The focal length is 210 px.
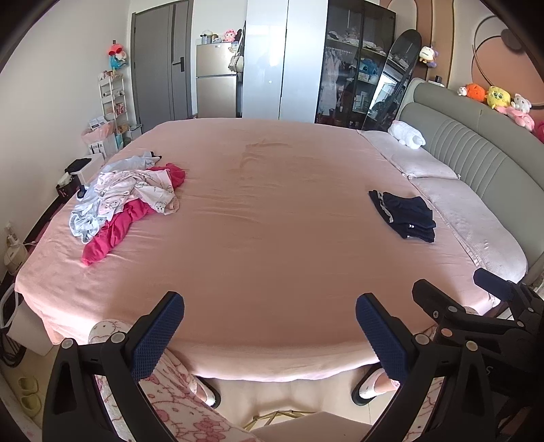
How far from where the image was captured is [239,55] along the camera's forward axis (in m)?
1.46

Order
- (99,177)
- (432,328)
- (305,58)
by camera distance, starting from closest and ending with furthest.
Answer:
(432,328)
(99,177)
(305,58)

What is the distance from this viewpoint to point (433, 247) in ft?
1.58

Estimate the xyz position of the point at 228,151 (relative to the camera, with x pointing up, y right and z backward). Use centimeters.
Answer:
(33.1, -17.1, -81.4)

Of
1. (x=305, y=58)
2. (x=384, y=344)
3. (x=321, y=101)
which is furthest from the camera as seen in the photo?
(x=321, y=101)

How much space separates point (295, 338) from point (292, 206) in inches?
13.84

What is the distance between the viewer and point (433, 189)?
0.69 meters

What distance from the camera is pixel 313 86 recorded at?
66.23 inches

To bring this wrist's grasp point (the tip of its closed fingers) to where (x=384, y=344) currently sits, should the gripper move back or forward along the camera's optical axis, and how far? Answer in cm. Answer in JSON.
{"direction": "back", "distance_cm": 5.4}

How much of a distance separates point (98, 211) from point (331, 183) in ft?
2.33

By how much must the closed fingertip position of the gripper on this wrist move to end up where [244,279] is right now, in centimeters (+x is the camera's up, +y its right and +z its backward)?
(-5.4, -4.7, -25.6)

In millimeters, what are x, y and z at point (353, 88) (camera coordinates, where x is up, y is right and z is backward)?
(1497, 873, -1690)

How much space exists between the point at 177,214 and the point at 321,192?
42.5 cm

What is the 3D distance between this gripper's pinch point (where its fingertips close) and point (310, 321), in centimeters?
24.6

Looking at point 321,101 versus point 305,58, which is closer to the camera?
point 305,58

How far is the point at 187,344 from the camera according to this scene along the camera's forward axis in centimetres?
28.5

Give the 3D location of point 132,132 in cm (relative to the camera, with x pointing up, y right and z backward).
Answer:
(126.6, -174.5, -203.2)

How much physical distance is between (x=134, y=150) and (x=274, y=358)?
109.4 centimetres

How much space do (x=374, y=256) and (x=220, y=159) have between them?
0.63 meters

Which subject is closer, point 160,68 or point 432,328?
point 432,328

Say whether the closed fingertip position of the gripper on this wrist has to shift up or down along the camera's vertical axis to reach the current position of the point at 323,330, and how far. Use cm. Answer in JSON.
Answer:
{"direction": "down", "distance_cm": 13.4}

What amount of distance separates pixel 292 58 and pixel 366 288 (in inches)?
81.31

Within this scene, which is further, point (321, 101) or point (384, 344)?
point (321, 101)

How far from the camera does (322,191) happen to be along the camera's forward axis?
0.63 meters

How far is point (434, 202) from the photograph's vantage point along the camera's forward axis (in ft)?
2.11

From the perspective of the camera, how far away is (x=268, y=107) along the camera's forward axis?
1.86 meters

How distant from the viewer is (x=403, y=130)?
104.6 cm
